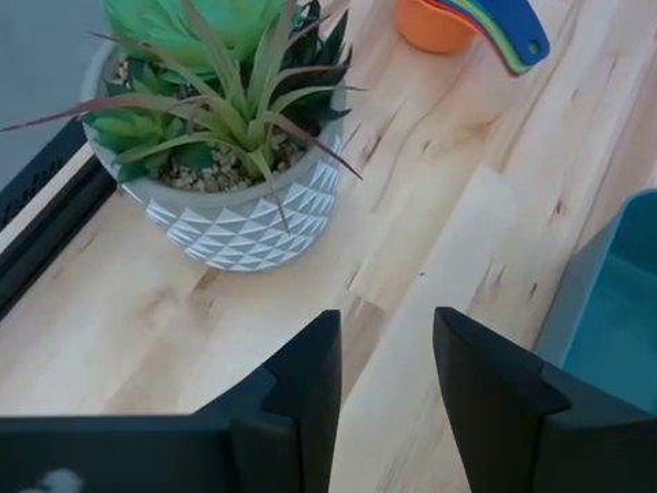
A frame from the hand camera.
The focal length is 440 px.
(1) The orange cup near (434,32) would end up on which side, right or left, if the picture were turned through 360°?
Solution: right
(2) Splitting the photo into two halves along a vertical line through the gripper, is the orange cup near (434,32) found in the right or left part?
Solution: right
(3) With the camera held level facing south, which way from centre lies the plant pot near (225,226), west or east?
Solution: east
